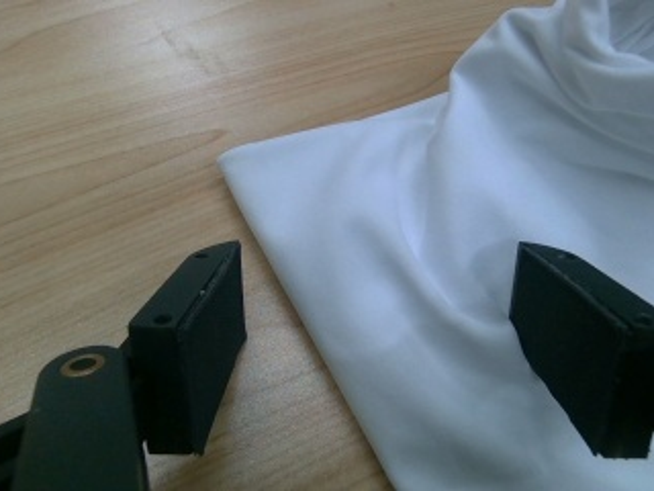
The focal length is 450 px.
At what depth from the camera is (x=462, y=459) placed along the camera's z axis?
0.079 meters

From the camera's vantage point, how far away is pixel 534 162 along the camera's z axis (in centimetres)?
12.7

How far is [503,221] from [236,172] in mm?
72

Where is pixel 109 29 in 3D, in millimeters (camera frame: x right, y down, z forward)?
(-74, -73, 152)

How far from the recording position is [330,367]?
0.097 metres

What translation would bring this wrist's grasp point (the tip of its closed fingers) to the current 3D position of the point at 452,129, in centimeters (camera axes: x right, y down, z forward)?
(2.3, -4.1, 1.3)

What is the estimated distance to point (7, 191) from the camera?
0.118 meters

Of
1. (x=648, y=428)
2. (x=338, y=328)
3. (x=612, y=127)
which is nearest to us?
(x=648, y=428)

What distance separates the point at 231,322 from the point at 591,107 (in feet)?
0.374

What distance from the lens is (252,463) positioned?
93 millimetres

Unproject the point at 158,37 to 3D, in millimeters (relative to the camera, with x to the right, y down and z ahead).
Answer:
(-58, -71, 153)

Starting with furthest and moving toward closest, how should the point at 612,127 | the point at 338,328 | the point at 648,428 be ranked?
the point at 612,127, the point at 338,328, the point at 648,428

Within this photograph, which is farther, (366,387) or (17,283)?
(17,283)

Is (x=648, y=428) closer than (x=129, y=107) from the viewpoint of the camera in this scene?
Yes

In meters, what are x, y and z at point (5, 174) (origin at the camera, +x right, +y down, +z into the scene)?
(-0.086, -0.019, 0.120)

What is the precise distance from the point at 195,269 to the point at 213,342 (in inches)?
0.57

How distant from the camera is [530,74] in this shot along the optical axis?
0.131 m

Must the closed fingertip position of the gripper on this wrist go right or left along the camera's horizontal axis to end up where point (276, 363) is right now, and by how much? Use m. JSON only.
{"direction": "left", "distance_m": 0.024}

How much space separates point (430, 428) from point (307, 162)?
6.8 cm

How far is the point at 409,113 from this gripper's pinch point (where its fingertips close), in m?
0.055

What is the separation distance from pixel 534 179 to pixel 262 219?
0.076 m

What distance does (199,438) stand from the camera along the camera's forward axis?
7.0 centimetres

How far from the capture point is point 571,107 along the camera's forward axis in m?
0.128

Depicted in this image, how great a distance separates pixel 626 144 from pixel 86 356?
0.463 feet

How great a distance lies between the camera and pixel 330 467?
9.4cm

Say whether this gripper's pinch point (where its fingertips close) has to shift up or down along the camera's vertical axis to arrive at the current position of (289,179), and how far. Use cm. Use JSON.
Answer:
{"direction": "up", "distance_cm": 2.4}

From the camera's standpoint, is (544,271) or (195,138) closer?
(544,271)
